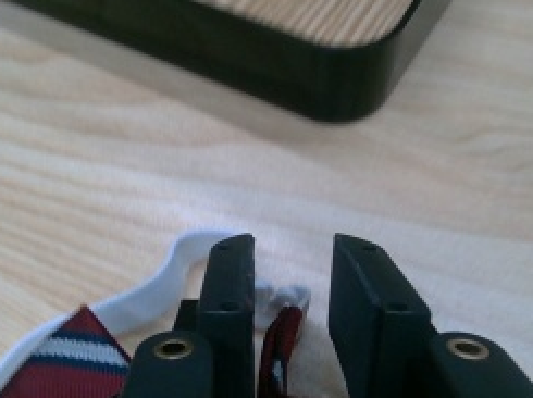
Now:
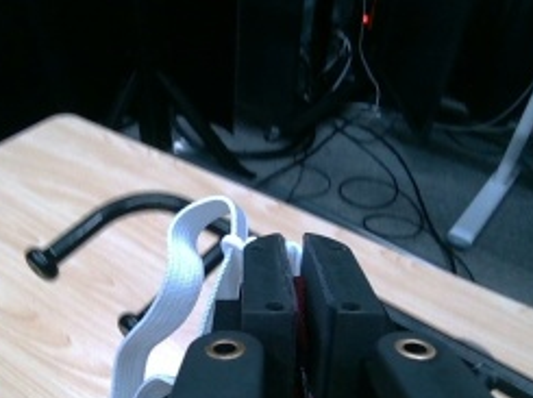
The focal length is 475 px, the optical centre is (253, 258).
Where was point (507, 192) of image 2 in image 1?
out of view
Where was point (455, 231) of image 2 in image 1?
out of view
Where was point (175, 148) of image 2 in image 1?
out of view
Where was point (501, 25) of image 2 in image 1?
out of view
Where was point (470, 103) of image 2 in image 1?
out of view
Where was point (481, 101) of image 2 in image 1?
out of view
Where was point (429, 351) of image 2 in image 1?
on the gripper
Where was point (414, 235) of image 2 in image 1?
out of view
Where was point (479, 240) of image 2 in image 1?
out of view
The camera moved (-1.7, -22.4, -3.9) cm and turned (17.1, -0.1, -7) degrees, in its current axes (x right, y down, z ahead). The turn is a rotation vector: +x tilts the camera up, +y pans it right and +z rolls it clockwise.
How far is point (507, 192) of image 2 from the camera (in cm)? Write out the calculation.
Match in image 1: out of view, so can't triangulate
Depth ≈ 149.6 cm
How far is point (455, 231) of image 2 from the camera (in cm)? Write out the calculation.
Match in image 1: out of view, so can't triangulate
Depth ≈ 132.2 cm
